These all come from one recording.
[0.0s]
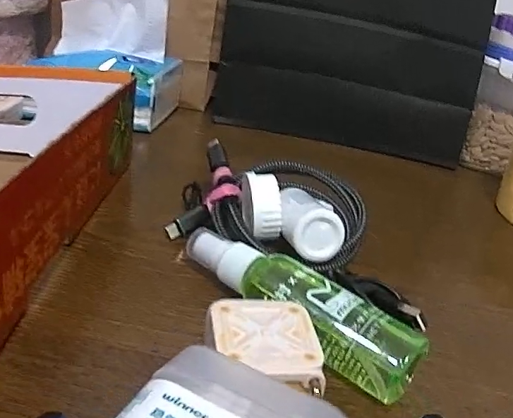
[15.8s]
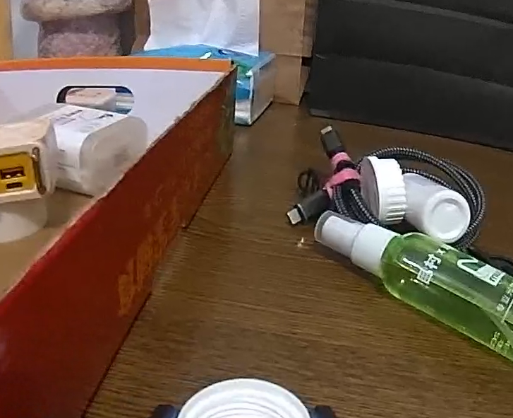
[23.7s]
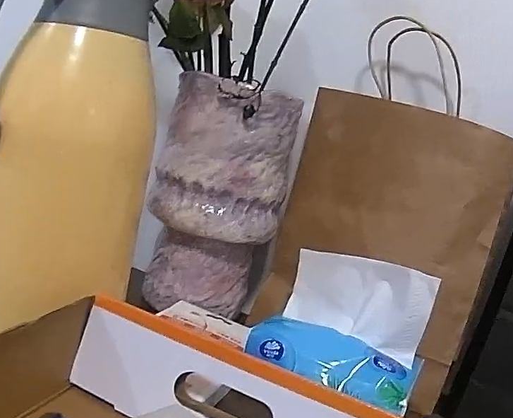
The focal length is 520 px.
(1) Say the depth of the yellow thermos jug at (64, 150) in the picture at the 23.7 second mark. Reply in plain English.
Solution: Close to 34 centimetres.
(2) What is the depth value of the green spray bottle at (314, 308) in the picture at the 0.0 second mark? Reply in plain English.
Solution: 22 centimetres from the camera.
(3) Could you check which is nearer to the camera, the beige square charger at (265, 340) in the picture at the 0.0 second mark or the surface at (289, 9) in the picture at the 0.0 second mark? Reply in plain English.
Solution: It looks like the beige square charger at (265, 340) in the picture at the 0.0 second mark is nearer.
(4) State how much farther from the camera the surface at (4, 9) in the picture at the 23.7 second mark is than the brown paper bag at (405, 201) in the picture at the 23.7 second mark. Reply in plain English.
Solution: 30 centimetres.
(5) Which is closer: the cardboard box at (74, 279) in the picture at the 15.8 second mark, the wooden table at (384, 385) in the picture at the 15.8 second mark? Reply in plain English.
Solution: The cardboard box is the nearer one.
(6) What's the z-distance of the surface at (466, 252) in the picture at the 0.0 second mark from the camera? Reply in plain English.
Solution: About 36 centimetres from the camera.
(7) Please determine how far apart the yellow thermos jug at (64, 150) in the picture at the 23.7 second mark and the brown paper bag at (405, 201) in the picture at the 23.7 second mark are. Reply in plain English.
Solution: They're about 30 centimetres apart.
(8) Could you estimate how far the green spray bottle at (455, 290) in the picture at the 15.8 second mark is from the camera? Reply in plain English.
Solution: Roughly 21 centimetres from the viewpoint.
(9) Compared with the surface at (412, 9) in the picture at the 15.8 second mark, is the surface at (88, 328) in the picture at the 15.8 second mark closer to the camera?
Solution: Yes
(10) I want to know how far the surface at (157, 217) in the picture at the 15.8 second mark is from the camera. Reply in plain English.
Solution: Depth: 23 centimetres.
